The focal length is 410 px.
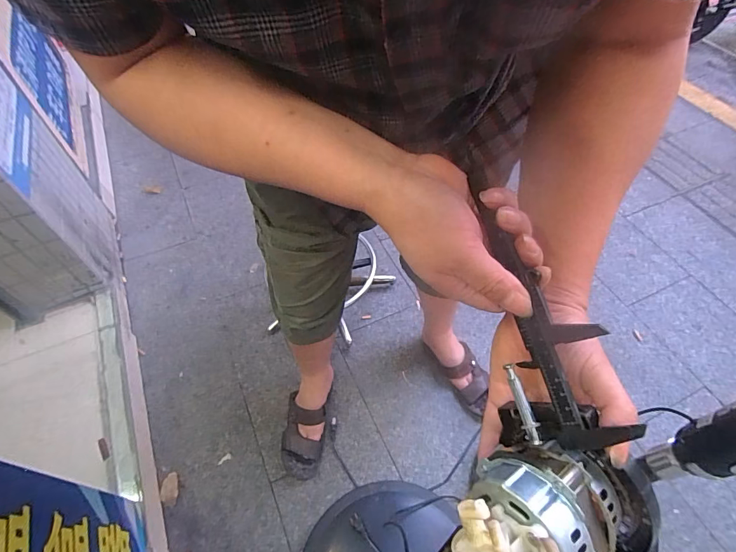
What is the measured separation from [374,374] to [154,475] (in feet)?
2.14

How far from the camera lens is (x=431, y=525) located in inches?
38.97

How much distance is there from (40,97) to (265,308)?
117.5 centimetres

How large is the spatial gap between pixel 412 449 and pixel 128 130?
213.5 centimetres

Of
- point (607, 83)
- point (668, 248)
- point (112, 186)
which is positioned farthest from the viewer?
point (112, 186)

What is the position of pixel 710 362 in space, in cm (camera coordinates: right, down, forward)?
(104.1, 26.1, 124.5)

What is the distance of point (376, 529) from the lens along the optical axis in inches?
38.08

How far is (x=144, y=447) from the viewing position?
1109mm

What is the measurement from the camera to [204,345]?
53.52 inches

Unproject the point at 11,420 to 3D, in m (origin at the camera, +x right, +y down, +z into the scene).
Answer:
(-0.982, 0.399, 1.131)

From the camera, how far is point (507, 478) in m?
0.28

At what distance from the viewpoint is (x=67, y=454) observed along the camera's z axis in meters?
1.05

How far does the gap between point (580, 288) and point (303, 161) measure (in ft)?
0.81

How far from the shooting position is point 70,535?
64.7 centimetres

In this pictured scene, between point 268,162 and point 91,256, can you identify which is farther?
point 91,256

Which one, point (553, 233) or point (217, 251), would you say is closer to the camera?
point (553, 233)

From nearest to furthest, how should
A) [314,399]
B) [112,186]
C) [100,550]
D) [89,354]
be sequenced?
[100,550]
[314,399]
[89,354]
[112,186]

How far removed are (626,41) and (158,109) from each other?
1.158 feet

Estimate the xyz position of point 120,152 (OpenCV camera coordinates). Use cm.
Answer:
(-122.7, -61.2, 203.3)

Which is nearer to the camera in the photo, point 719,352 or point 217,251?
point 719,352

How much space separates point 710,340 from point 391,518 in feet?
3.73

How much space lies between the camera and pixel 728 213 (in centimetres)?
163.2

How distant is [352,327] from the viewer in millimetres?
1356
